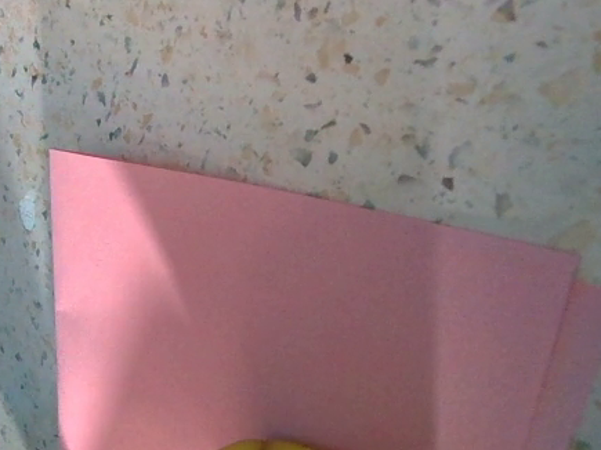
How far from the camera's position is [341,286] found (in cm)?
8.0

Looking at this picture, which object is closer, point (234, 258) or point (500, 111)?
point (500, 111)

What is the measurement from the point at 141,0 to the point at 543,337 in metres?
0.087

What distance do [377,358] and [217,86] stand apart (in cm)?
5.1

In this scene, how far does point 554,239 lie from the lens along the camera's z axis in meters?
0.065

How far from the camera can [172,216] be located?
98 mm

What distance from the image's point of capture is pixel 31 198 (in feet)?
0.419

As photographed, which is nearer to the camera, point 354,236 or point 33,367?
point 354,236

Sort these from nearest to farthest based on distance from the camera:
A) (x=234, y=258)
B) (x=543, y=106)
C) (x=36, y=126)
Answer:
(x=543, y=106), (x=234, y=258), (x=36, y=126)

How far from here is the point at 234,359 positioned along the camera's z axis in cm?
9.3

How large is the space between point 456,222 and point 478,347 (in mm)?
16

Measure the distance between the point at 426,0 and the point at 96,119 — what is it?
0.070 m

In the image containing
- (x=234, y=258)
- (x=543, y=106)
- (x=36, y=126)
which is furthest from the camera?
(x=36, y=126)

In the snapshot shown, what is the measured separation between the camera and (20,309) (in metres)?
0.136

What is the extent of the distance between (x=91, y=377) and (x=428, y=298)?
3.23 inches

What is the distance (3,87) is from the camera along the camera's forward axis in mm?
130

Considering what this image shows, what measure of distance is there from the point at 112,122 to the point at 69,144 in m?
0.016

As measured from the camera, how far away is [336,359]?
0.081 meters

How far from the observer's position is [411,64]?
0.073 meters

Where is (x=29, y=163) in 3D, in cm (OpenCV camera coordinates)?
(-6.5, -1.5, 12.7)

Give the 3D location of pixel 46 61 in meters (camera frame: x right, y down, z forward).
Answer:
(-0.057, -0.036, 0.119)

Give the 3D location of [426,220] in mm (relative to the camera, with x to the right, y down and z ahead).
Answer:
(16, -1, 73)

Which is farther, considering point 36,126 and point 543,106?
point 36,126
